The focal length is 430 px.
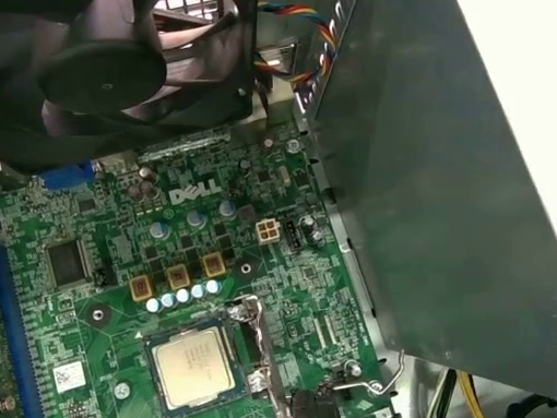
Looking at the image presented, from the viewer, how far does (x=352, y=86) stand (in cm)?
17.1

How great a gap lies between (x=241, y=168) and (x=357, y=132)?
6.9 centimetres

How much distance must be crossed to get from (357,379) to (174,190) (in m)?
0.135

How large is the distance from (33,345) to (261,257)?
11.7 cm

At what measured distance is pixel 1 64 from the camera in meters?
0.123

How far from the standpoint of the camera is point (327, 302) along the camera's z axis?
0.220 m

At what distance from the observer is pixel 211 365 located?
0.203 meters

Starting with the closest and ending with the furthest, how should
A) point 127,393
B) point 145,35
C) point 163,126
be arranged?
point 145,35, point 163,126, point 127,393

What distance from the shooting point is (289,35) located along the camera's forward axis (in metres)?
0.198

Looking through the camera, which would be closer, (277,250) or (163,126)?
(163,126)

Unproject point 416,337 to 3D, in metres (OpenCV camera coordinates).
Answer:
(0.058, 0.055, 0.179)

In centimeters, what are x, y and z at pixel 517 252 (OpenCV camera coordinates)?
(5.7, 1.0, 10.0)

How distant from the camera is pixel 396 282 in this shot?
0.604 feet

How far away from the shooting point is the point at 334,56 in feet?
0.578

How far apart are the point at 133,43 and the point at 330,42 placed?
0.079 metres

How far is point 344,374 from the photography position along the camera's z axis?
211 mm

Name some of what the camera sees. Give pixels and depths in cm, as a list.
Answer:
- green motherboard [102,322]: 21.0 cm

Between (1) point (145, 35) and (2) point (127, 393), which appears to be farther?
(2) point (127, 393)
